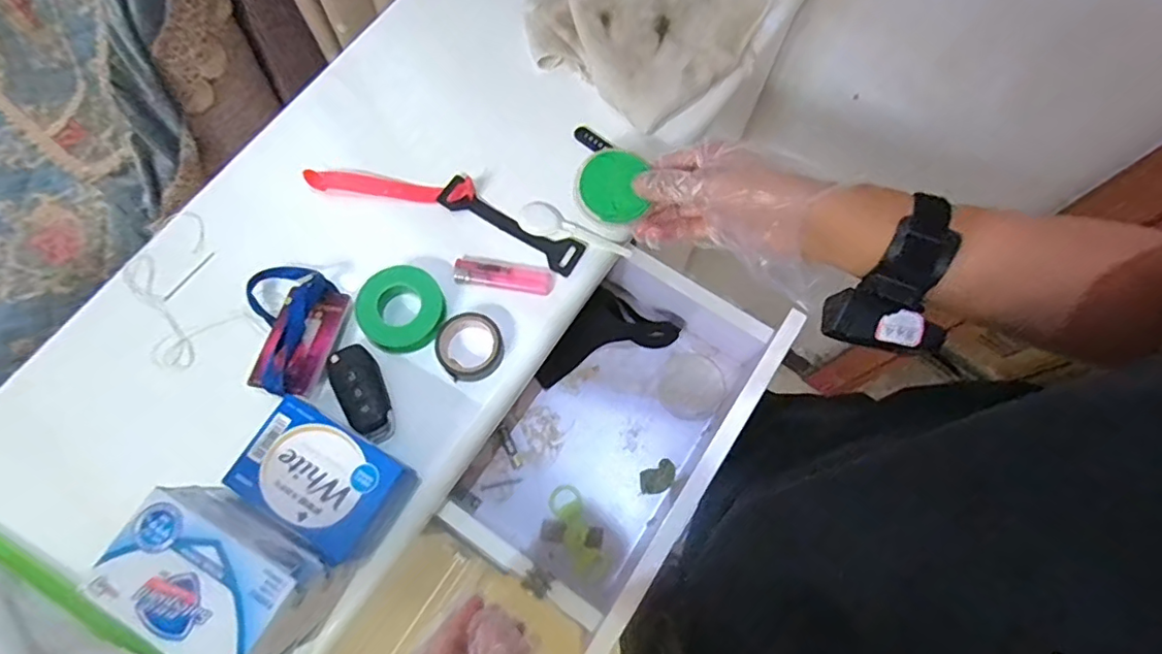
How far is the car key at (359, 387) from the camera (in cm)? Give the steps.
Edge pixels: (341, 348), (384, 440)
True size across the line of sight ~ 7.6 cm
Size in pixels = sqrt((384 - 341)**2 + (440 - 348)**2) = 102 px
Focal length ~ 590 px
Distance = focal length * true size / size in pixels = 590 * 7.6 / 102 = 44.0 cm
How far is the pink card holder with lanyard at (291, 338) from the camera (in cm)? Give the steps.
Edge pixels: (300, 267), (300, 395)
True size across the line of sight ~ 10.0 cm
Size in pixels = 395 - 267 = 128 px
Distance = focal length * true size / size in pixels = 590 * 10.0 / 128 = 46.1 cm
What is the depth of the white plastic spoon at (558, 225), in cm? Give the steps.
Edge pixels: (523, 223), (632, 251)
True size across the line of sight ~ 9.5 cm
Size in pixels = sqrt((632 - 523)**2 + (251 - 223)**2) = 113 px
Distance = focal length * true size / size in pixels = 590 * 9.5 / 113 = 49.6 cm
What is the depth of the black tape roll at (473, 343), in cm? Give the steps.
Edge pixels: (434, 348), (504, 348)
True size across the line of sight ~ 5.5 cm
Size in pixels = 504 - 434 = 70 px
Distance = focal length * true size / size in pixels = 590 * 5.5 / 70 = 46.4 cm
